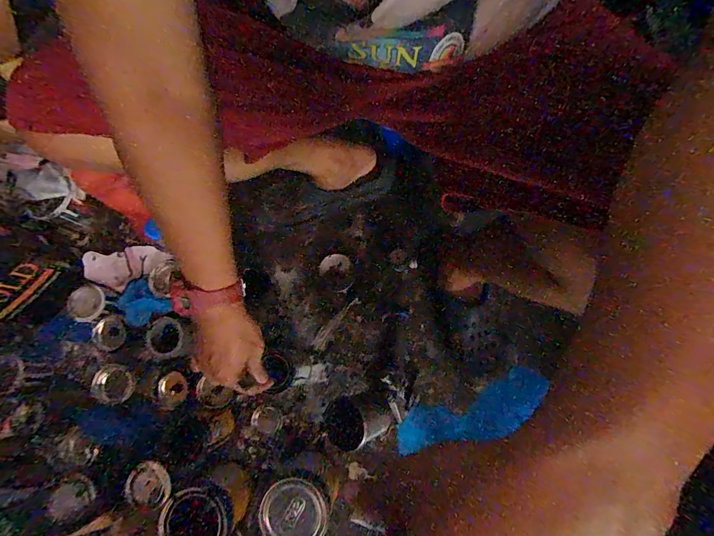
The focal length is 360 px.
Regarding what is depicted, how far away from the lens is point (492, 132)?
1.158 ft

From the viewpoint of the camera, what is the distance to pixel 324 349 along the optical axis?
0.720 meters

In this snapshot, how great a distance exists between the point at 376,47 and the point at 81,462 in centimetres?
79.4

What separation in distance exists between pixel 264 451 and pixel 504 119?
65.7 cm

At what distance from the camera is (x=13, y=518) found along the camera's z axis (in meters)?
0.566

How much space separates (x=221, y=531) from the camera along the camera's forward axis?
1.905ft

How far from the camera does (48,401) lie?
0.683 meters

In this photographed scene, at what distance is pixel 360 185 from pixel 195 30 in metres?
0.436

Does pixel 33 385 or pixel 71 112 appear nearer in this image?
pixel 71 112

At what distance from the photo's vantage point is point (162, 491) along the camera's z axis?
0.561m

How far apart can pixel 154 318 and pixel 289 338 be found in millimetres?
258

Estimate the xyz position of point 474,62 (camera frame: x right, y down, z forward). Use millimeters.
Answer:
(109, -190, 334)

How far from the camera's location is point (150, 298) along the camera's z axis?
69.6 centimetres

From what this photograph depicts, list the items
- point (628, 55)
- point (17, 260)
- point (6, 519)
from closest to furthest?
point (628, 55) → point (6, 519) → point (17, 260)

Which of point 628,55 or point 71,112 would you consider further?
point 71,112

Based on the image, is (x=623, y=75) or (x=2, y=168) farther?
(x=2, y=168)

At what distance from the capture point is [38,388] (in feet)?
2.253

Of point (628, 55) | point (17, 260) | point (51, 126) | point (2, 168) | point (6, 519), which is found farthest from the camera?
point (2, 168)

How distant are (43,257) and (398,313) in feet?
2.251

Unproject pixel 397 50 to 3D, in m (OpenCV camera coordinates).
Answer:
(0.037, -0.201, 0.335)

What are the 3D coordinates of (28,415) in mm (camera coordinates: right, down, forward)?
(-604, 272, 665)

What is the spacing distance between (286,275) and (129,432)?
1.284 feet

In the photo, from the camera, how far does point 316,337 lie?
72.8cm
